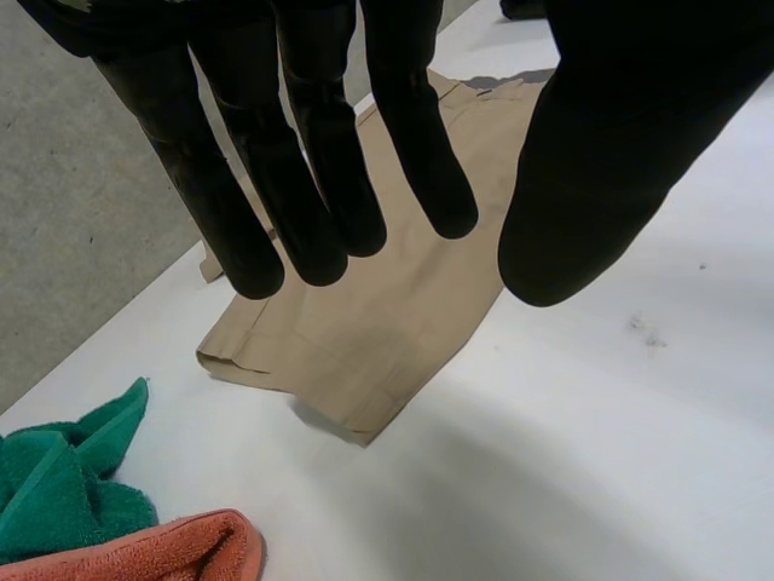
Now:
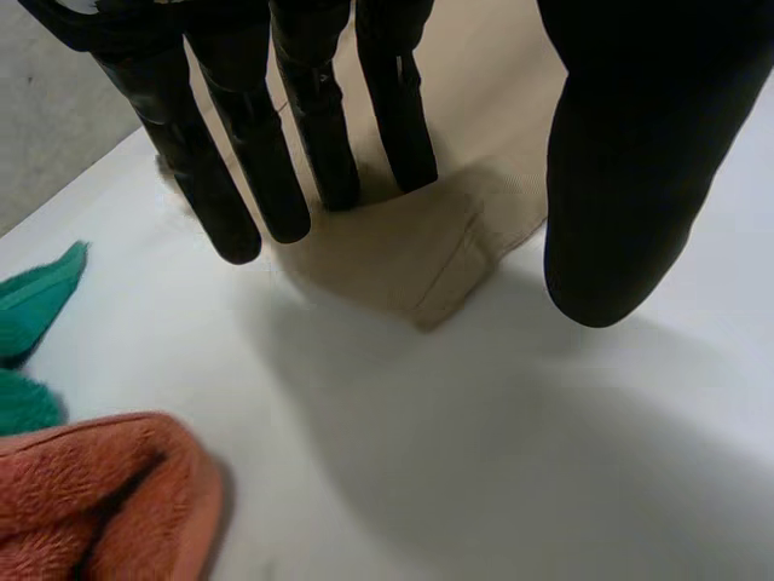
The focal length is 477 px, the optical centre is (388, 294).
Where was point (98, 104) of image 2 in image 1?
[142, 250]
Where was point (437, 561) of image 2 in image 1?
out of view
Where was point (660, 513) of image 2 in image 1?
out of view
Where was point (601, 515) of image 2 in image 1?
out of view
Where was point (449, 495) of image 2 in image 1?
out of view
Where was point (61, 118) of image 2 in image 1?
[112, 264]
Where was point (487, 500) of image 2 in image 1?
out of view
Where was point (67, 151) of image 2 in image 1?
[115, 290]
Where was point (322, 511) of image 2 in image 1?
out of view
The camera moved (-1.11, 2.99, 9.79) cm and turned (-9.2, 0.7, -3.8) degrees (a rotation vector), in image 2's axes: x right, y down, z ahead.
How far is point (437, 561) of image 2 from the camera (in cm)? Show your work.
Match in image 1: out of view, so can't triangulate
Estimated depth ≈ 10.6 cm
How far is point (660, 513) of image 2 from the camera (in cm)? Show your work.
Match in image 1: out of view, so can't triangulate
Estimated depth ≈ 9.6 cm
